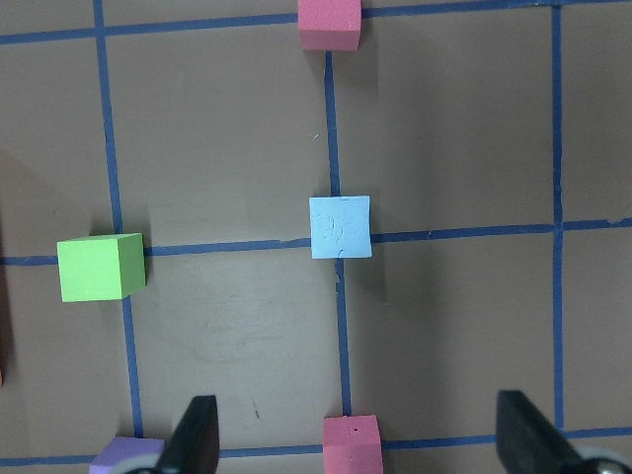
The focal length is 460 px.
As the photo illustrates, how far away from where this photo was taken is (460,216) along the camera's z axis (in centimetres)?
49.8

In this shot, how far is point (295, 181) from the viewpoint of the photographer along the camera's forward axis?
1.628 ft

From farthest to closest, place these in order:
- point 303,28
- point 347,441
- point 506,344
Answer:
point 506,344 > point 347,441 > point 303,28

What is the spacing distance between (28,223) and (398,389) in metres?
0.45

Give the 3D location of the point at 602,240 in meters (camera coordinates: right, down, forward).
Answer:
(0.310, 0.002, 0.498)

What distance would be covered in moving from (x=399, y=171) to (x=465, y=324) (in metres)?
0.18

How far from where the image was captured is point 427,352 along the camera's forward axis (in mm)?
511

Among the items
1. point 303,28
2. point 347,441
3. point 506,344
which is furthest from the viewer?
point 506,344

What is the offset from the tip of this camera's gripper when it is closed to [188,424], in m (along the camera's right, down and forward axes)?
(-0.048, -0.007, -0.034)

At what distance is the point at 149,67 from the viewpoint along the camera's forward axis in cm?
48.7

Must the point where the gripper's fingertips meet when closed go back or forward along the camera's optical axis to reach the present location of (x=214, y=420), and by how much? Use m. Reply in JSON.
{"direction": "back", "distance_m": 0.019}

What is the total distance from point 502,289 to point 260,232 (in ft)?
0.90

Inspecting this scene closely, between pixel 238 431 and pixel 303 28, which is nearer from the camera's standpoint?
pixel 303 28

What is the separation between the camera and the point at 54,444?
52.6 cm

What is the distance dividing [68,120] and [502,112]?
46.5 centimetres

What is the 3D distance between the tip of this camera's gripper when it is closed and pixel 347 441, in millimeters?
349

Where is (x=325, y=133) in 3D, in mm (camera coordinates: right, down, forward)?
(7, -113, 491)

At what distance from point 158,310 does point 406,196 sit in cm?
30.2

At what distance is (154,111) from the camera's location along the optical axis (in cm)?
49.1

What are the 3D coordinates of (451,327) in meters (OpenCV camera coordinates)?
(0.148, 0.098, 0.509)

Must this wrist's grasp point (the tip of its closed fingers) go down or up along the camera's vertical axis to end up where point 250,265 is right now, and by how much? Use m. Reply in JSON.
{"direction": "up", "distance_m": 0.028}

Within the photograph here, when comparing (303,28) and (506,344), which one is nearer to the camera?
(303,28)

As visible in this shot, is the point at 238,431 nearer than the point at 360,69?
No

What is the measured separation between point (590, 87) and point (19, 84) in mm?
609

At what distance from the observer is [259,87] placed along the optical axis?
0.49 meters

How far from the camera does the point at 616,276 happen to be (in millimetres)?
501

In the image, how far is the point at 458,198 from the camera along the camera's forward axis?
496 mm
